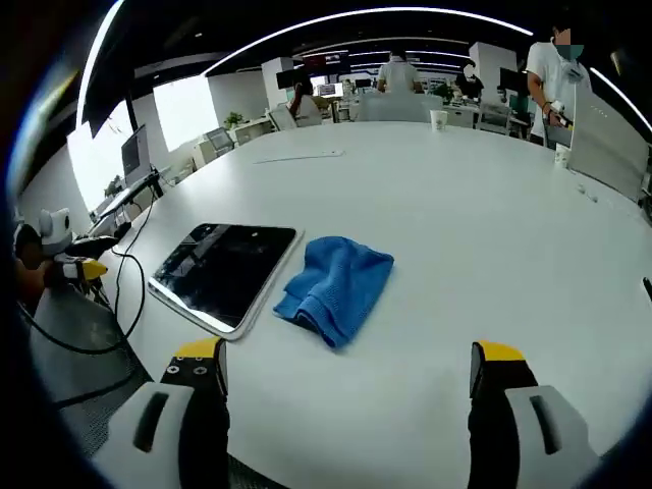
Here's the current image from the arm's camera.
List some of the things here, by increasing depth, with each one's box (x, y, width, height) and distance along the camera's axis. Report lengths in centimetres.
blue cloth: [274, 236, 120, 112]; 17.8 cm
black tablet: [149, 224, 152, 115]; 22.6 cm
white paper cup: [430, 110, 18, 21]; 65.5 cm
office chair: [357, 93, 86, 30]; 93.2 cm
office chair: [268, 104, 29, 27]; 184.3 cm
office chair: [476, 103, 34, 32]; 187.3 cm
office chair: [447, 108, 28, 20]; 192.5 cm
green potted plant: [433, 84, 20, 20]; 221.7 cm
computer monitor: [317, 83, 26, 15]; 237.1 cm
office chair: [206, 127, 28, 30]; 259.8 cm
green potted plant: [224, 112, 19, 17]; 353.0 cm

